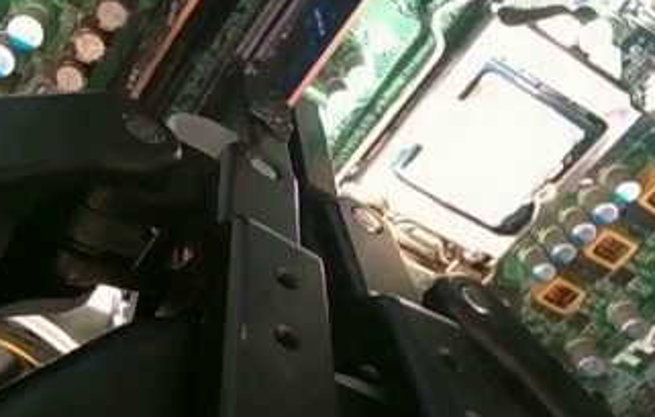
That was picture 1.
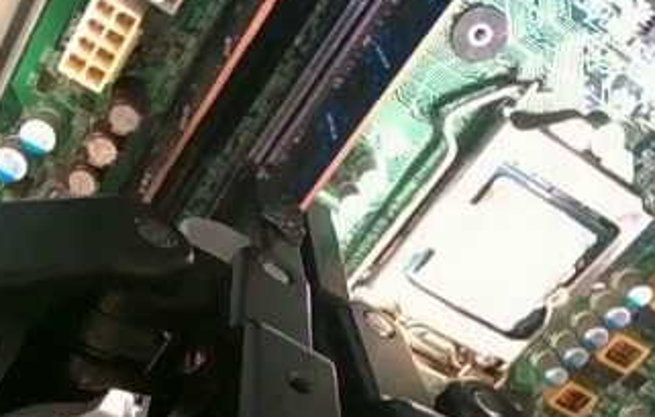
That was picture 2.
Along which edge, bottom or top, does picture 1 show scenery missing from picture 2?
Bottom
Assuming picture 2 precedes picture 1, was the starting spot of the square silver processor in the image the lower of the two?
Yes
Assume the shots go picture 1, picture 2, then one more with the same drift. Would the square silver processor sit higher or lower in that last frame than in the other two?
Lower
